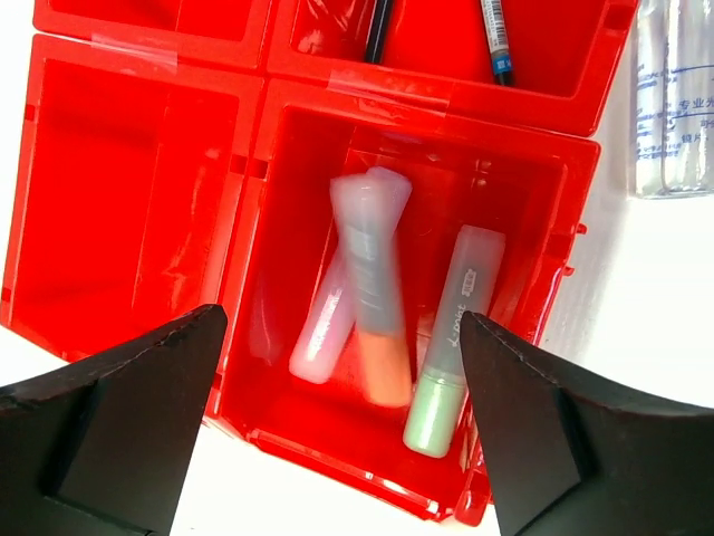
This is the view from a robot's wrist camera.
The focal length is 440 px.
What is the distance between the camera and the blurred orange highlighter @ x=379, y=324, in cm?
21.6 centimeters.
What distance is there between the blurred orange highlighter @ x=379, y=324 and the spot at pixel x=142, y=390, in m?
0.133 meters.
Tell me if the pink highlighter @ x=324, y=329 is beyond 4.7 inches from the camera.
Yes.
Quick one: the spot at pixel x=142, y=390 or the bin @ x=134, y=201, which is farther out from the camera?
The bin @ x=134, y=201.
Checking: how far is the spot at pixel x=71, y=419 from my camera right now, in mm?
73 millimeters.
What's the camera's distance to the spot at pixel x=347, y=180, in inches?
8.2 inches.
